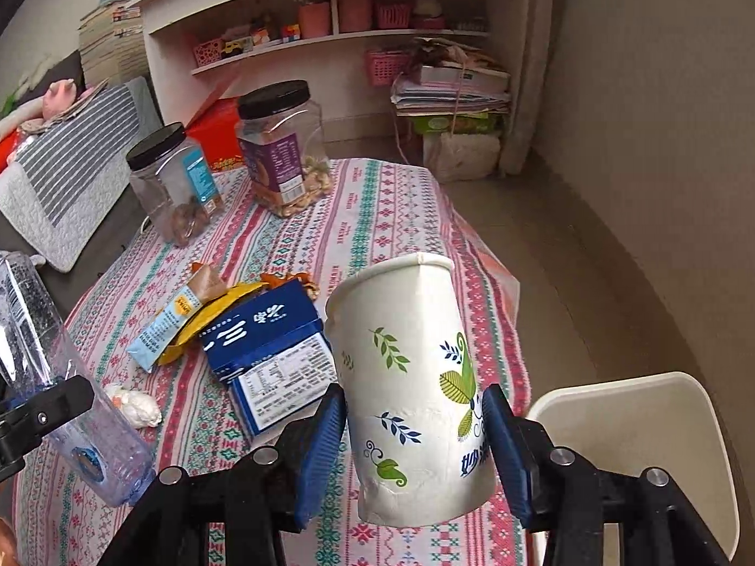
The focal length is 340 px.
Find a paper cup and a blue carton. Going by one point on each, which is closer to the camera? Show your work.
Paper cup: at (393, 326), depth ≈ 9.6 cm
Blue carton: at (276, 319), depth ≈ 25.8 cm
Comparison: 9.6 < 25.8
Closer to the camera: paper cup
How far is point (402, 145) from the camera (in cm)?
94.3
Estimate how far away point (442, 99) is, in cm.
75.2
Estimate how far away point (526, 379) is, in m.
0.272
